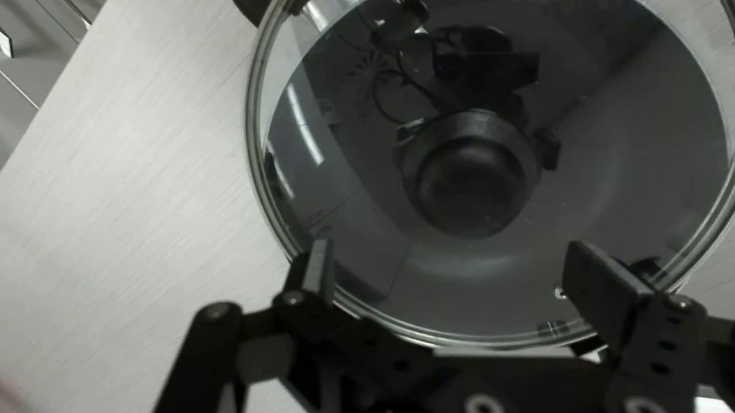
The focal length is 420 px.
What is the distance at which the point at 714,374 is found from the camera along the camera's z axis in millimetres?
115

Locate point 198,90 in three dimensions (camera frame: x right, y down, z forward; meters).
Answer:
(-0.146, -0.100, 0.360)

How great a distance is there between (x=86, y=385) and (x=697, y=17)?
30.41 inches

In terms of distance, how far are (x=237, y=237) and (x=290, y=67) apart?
0.235 metres

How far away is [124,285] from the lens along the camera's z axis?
48.1 centimetres

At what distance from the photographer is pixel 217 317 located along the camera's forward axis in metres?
0.103

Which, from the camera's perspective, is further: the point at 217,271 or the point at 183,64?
the point at 217,271

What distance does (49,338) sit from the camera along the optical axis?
0.554 metres

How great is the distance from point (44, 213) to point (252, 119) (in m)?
0.365

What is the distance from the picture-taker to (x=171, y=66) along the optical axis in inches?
14.03

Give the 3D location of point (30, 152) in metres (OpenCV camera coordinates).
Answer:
(-0.343, -0.056, 0.426)

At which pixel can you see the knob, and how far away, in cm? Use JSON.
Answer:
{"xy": [471, 185], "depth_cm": 17.6}

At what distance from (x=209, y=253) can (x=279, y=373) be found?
1.149 feet

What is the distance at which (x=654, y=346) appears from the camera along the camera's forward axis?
9.1cm

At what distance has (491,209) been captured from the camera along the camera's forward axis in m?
0.176

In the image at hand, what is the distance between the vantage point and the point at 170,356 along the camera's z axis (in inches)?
20.52

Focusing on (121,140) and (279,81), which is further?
(121,140)

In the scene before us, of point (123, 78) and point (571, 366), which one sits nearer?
point (571, 366)
